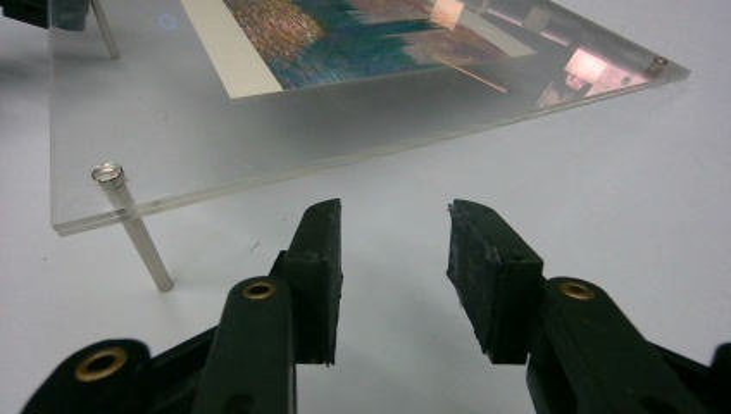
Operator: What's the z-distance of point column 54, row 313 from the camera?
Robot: Estimated at 15.5 centimeters.
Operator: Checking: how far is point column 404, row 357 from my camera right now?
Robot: 14.2 centimeters, roughly.
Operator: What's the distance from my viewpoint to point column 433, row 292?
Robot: Looks like 15.9 centimeters.
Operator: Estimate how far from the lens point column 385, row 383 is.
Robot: Close to 13.7 centimeters.
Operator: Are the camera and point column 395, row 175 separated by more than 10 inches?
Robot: no
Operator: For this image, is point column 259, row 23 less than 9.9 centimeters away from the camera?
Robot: no
